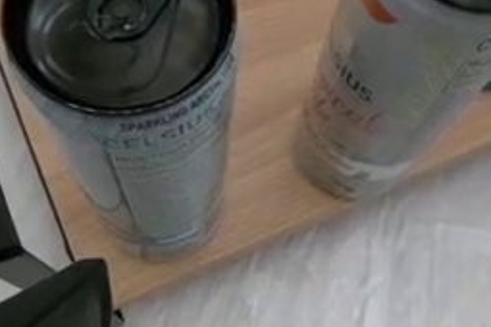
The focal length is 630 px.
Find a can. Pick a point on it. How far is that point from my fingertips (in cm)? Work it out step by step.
Where the fingertips would meet: pixel (328, 303), depth: about 10.9 cm
Can: pixel (118, 12), depth: about 14.8 cm
Forward = object depth - fingertip depth = 14.8 - 10.9 = 3.9 cm
Right of the fingertips: about -4.5 cm
Down from the fingertips: about -6.1 cm
Distance = sqrt(forward^2 + right^2 + down^2) = sqrt(3.9^2 + (-4.5)^2 + (-6.1)^2) = 8.5 cm
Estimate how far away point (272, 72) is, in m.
0.31
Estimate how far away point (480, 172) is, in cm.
35.8
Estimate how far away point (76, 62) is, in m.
0.14
